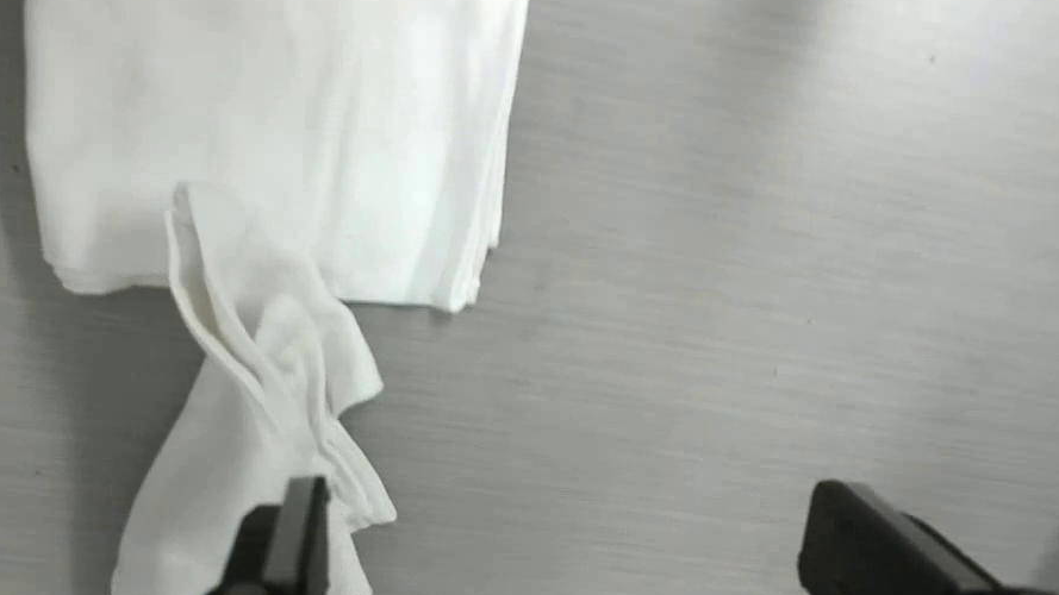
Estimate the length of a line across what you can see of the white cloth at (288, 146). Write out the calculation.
Physical size ≈ 19.0 cm
Opposite edges: (27, 146), (504, 146)
Apparent size = 504 - 27 = 477 px
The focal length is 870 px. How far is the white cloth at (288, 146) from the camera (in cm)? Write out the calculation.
Depth = focal length × physical size / apparent size = 870 × 19.0 / 477 = 34.7 cm
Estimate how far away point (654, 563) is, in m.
0.464
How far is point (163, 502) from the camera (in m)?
0.421
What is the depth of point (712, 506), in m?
0.456
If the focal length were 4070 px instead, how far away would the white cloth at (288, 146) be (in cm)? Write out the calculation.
Depth = focal length × physical size / apparent size = 4070 × 19.0 / 477 = 162.1 cm
